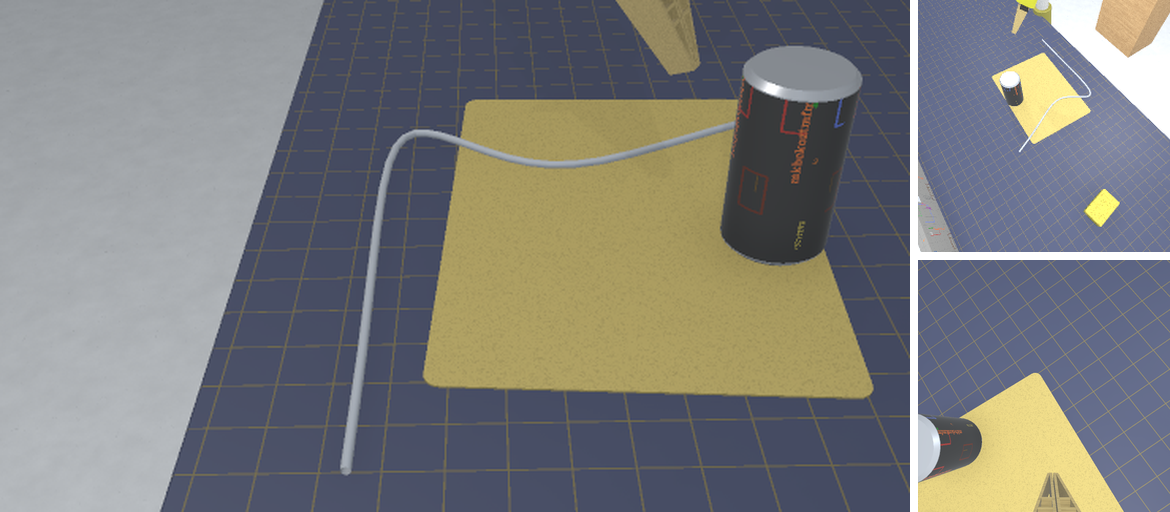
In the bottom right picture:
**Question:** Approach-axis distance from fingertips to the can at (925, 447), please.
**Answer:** about 6.9 cm

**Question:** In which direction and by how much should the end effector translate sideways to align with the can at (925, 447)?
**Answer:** left 11.1 cm

